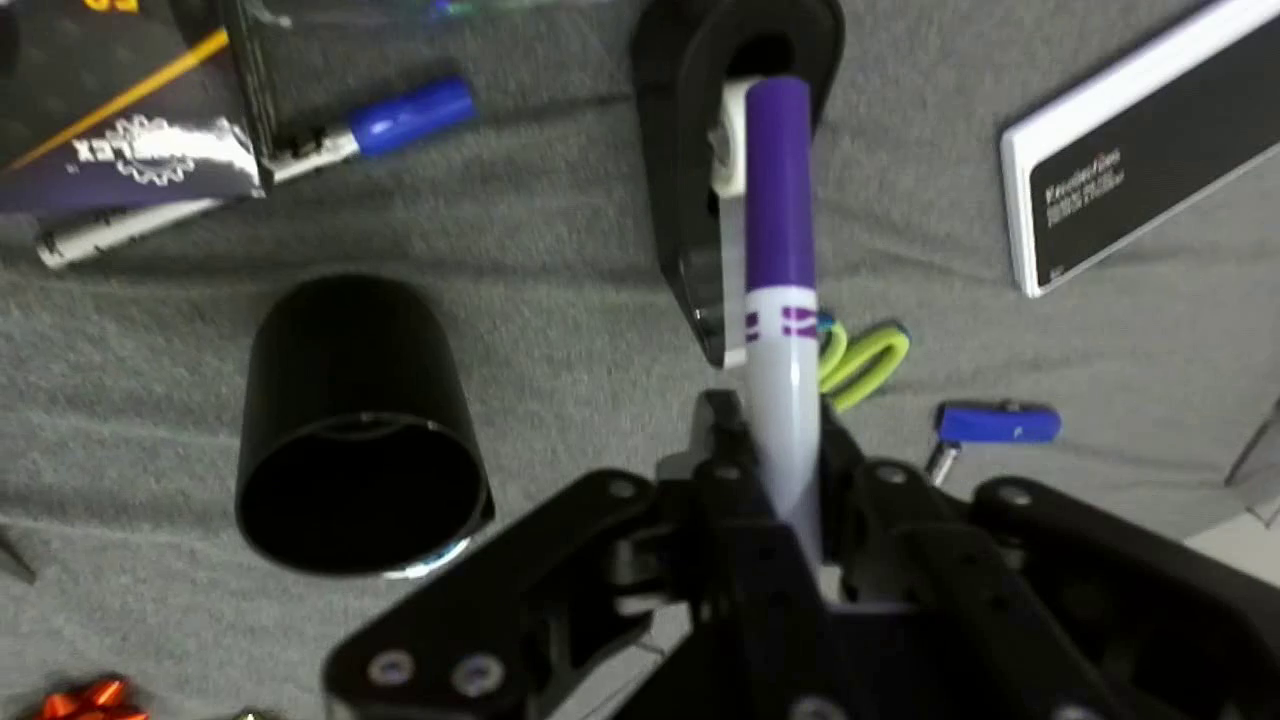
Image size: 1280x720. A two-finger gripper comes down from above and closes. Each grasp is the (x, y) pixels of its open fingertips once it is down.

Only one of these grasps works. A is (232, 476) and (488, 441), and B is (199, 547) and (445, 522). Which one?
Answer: A

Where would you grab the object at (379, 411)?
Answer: [[230, 468], [487, 442]]

